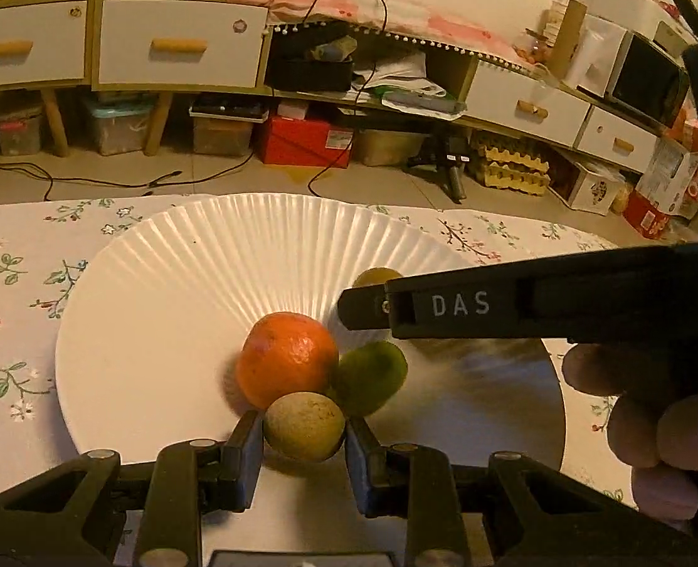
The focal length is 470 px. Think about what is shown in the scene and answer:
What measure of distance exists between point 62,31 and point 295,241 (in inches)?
35.79

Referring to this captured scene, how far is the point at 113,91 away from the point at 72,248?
2.935 feet

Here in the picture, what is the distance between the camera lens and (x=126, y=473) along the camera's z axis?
8.6 cm

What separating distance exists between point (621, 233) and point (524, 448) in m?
1.65

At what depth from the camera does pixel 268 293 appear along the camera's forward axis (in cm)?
23.1

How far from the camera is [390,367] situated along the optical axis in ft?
0.60

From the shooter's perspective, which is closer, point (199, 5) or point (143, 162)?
point (199, 5)

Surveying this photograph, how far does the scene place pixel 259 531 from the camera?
0.12 metres

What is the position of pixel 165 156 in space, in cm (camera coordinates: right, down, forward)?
(-43.7, -31.6, 104.8)

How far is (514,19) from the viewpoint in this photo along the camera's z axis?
1300mm

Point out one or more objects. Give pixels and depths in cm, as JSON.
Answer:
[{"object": "plate", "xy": [165, 290], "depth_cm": 19.7}, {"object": "tan round fruit", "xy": [305, 426], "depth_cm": 13.9}]

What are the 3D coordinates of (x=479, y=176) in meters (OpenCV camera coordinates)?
(0.398, -0.326, 1.361)

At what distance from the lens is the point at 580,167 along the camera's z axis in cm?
142.2

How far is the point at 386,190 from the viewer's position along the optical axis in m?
1.17

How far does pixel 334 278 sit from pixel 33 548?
0.21 m

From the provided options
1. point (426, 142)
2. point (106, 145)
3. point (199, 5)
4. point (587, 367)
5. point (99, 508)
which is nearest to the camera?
point (99, 508)

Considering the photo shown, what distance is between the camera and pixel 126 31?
2.635 feet

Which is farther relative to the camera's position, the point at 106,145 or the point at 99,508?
the point at 106,145
